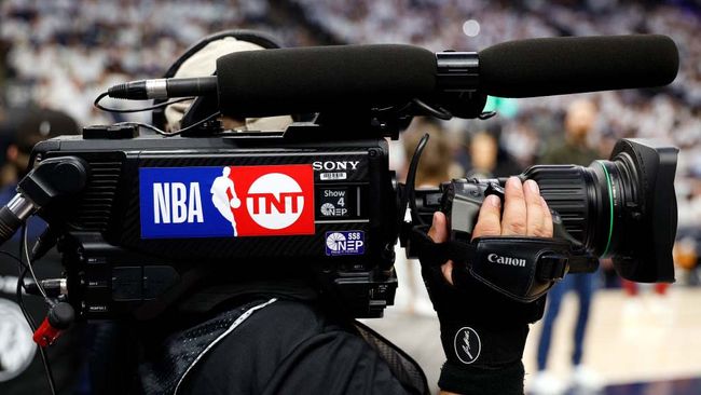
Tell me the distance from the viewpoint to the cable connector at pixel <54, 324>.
I'd say 1186mm.
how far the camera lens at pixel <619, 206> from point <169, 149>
Close to 459mm.
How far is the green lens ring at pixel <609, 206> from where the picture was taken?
Depth: 1247mm.
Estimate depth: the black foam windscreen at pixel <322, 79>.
The depth is 1169mm.
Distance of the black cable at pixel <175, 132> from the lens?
It's about 1230mm away.
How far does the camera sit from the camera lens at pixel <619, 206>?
Roughly 1245mm from the viewpoint.
